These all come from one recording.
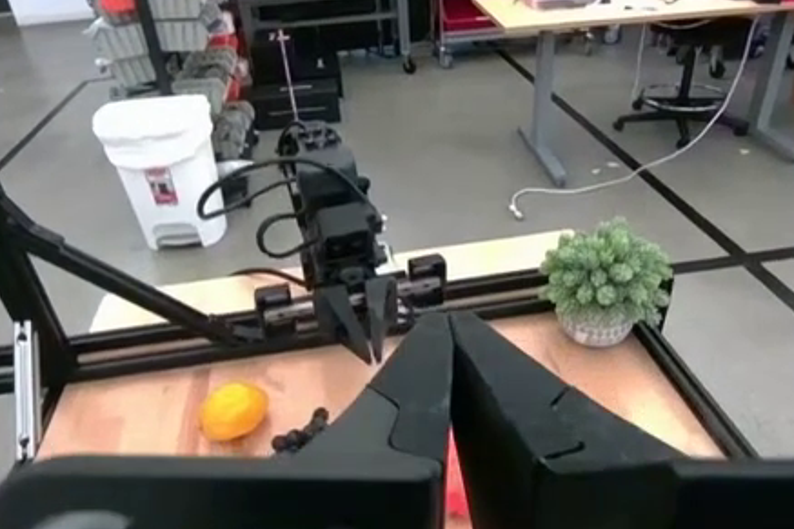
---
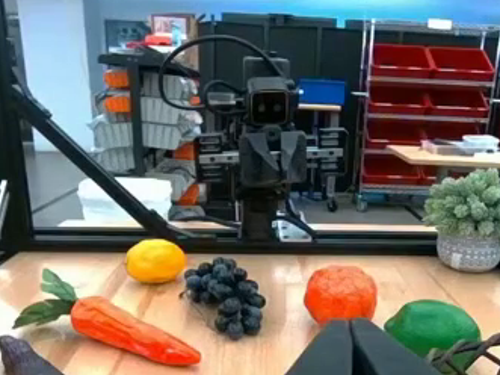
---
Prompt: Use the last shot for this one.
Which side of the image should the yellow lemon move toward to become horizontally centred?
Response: right

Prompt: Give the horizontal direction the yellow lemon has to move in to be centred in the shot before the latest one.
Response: right

